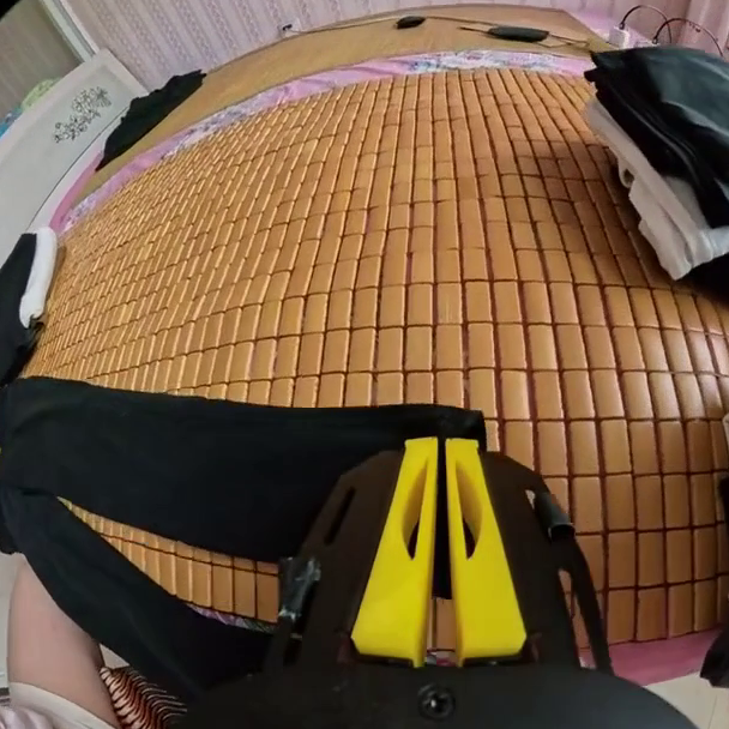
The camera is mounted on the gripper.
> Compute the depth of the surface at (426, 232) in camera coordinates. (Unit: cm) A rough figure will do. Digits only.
30
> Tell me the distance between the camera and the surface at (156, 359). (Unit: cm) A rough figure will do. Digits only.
35
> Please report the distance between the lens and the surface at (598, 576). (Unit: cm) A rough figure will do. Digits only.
14
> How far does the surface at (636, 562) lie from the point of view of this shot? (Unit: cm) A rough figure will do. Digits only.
14
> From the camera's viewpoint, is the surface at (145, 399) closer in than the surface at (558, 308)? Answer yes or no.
No
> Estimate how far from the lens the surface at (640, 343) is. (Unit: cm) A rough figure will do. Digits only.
19
